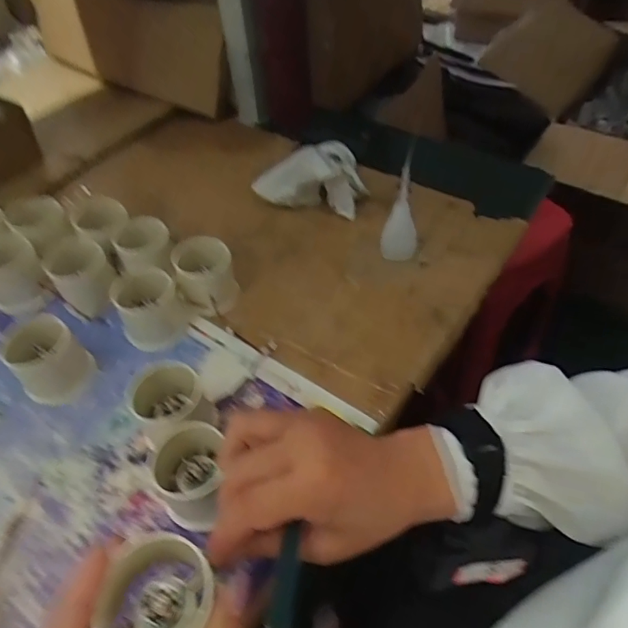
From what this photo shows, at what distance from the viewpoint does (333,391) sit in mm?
397

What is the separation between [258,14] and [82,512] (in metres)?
0.595

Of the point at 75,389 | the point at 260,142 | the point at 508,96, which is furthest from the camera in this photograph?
the point at 508,96

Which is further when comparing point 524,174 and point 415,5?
point 415,5

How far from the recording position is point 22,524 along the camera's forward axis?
0.334 metres

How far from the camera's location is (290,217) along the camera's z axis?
548 millimetres

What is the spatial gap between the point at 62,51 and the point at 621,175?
52.03 inches

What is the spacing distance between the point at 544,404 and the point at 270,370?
211 millimetres

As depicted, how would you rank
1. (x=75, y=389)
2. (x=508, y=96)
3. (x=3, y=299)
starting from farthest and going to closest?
(x=508, y=96)
(x=3, y=299)
(x=75, y=389)

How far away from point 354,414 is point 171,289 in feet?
0.648

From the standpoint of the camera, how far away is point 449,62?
118.9 centimetres

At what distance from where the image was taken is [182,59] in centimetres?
67.1

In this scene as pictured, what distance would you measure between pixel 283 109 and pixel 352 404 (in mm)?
504

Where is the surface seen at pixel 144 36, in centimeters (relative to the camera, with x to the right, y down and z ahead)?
(-23.7, -38.7, 66.8)

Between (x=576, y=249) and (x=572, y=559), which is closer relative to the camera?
(x=572, y=559)

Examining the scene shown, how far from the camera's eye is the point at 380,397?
1.274 ft

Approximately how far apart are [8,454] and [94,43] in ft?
2.110

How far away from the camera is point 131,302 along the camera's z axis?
43.8 centimetres

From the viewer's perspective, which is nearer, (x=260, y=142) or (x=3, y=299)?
(x=3, y=299)

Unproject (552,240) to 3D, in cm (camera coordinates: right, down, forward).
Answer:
(44.8, -13.8, 90.0)

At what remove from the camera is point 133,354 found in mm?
426

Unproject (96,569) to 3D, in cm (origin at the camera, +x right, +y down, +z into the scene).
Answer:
(-9.6, 11.3, 21.1)

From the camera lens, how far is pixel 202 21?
622 millimetres
